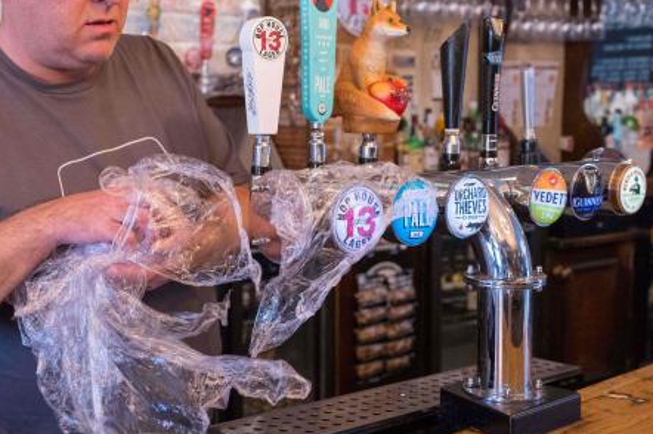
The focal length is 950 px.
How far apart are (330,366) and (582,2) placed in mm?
2627

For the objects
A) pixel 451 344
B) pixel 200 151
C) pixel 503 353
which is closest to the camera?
pixel 503 353

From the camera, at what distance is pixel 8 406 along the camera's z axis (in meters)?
1.46

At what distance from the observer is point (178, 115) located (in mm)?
1684

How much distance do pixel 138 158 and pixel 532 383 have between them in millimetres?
727

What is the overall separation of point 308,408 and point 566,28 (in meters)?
3.83

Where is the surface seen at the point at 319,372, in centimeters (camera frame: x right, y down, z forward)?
(-3, 60, 373)

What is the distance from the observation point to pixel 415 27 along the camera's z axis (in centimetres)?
479

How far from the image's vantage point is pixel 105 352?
1.13 metres

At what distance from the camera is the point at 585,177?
144cm

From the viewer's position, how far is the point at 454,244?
4.29 m

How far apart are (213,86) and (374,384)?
54.9 inches

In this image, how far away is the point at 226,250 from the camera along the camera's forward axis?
1161mm

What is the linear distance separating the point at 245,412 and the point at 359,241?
96.2 inches

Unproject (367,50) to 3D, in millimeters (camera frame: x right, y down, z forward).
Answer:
(56, -232, 1314)

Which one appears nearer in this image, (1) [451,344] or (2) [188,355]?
(2) [188,355]

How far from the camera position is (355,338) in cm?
385

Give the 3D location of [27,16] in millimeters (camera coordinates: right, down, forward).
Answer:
(-470, -314, 1448)

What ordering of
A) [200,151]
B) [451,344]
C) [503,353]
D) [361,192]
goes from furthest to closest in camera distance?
[451,344] > [200,151] > [503,353] > [361,192]

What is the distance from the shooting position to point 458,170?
1384mm

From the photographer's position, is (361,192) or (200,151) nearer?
(361,192)

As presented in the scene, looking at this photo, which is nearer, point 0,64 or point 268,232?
point 268,232

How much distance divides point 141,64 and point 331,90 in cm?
58
